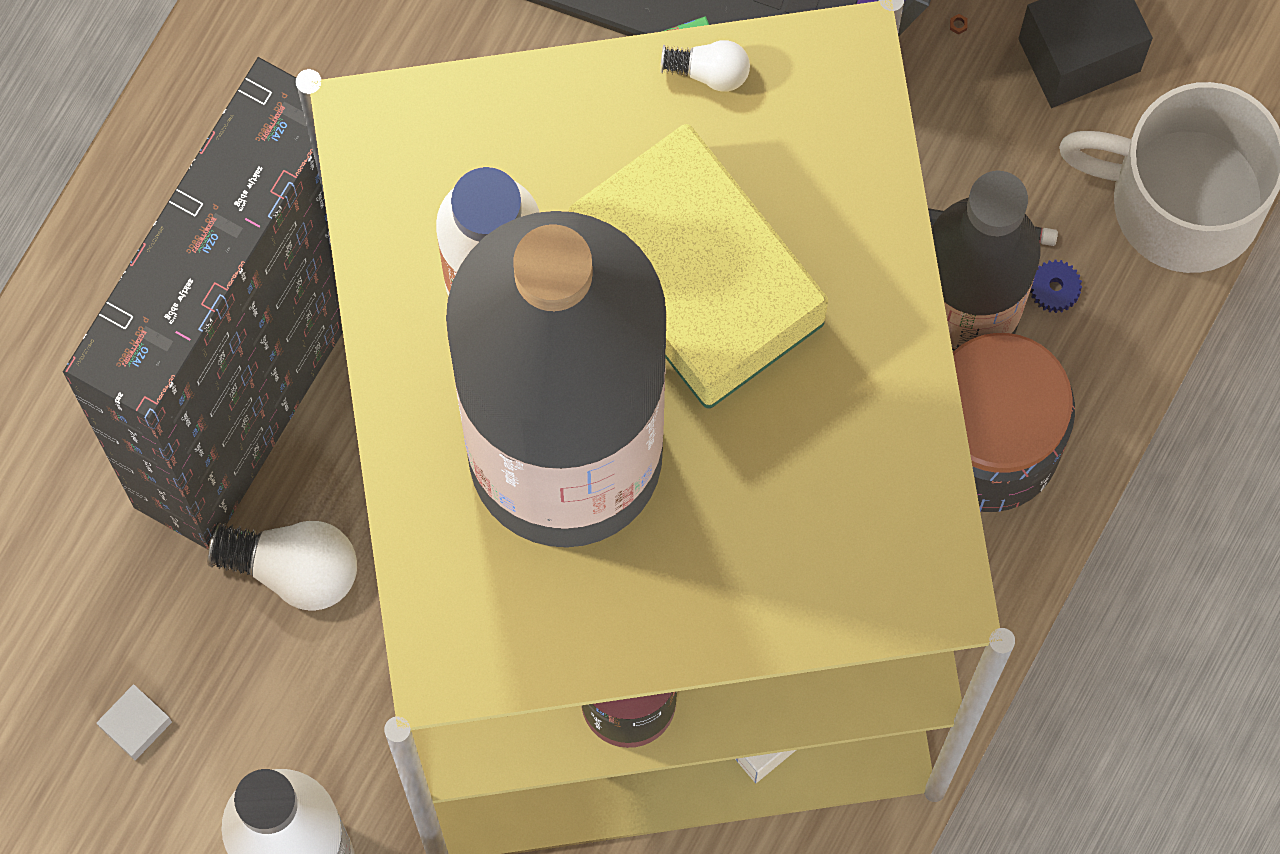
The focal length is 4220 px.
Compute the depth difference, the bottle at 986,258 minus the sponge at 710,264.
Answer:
approximately 0.31 m
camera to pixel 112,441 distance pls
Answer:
approximately 2.17 m
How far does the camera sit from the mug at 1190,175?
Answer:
approximately 2.39 m
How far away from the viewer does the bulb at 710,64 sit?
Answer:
approximately 1.93 m
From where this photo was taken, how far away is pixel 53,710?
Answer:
approximately 2.32 m
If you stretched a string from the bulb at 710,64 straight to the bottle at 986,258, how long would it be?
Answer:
approximately 0.32 m
